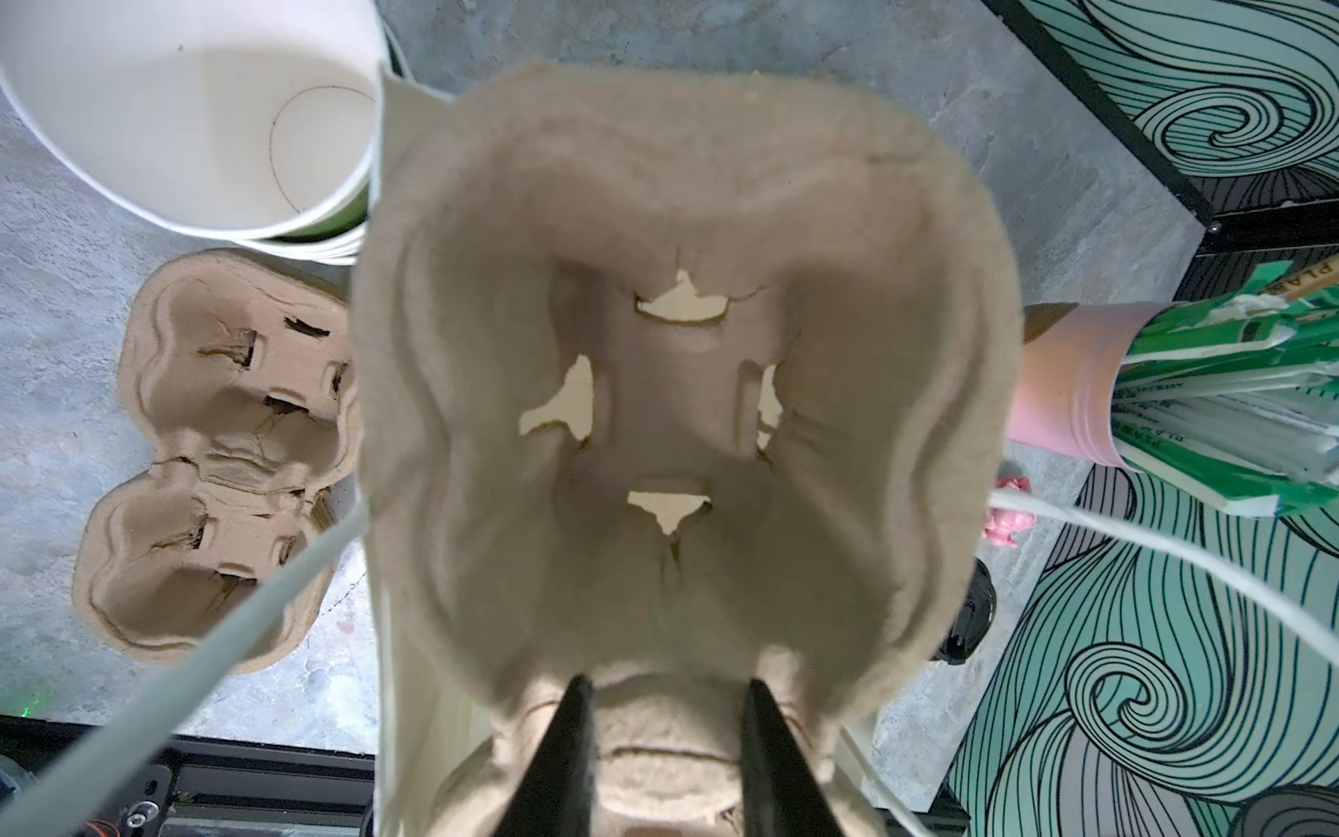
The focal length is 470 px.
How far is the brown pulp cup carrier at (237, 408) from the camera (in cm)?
25.0
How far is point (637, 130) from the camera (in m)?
0.061
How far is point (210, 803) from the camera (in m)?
0.340
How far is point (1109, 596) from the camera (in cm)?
55.4
